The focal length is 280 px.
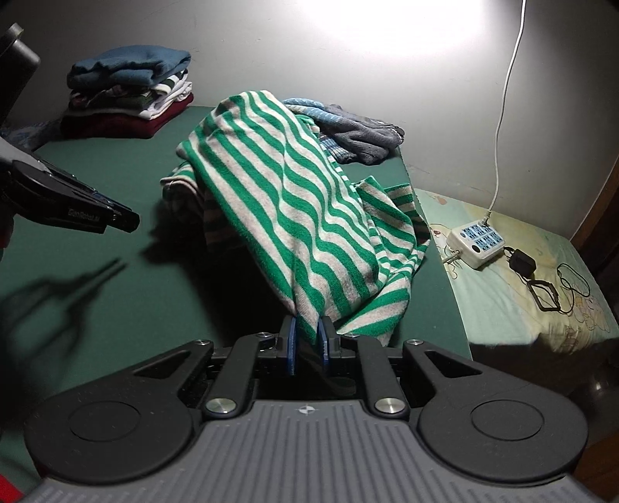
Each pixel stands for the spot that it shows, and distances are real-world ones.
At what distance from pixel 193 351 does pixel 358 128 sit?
18.67 inches

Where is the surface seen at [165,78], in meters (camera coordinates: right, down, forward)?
(-0.277, -0.340, 0.438)

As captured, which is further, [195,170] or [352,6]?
[352,6]

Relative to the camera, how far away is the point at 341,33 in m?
0.51

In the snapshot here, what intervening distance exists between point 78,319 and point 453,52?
2.700 ft

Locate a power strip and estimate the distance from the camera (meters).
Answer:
(476, 244), 0.540 meters

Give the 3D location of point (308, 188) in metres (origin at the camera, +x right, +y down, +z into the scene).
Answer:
(0.001, -0.046, 0.201)

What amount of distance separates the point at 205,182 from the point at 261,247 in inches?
3.37

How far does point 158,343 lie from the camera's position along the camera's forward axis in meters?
0.19

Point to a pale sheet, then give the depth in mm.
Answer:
(522,302), 483 mm

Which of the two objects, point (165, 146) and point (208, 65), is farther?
point (208, 65)

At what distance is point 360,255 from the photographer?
16.8 cm

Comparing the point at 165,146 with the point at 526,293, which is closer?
the point at 165,146

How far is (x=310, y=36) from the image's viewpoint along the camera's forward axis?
51.6 cm

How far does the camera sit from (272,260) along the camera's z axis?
0.16m

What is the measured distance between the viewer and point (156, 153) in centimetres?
41.3

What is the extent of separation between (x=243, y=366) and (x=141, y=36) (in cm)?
81.9

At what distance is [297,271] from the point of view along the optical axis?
15.3 centimetres

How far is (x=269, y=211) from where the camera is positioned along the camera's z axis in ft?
0.60

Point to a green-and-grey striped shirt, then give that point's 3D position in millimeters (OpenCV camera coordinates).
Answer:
(294, 201), at (-8, -33, 188)
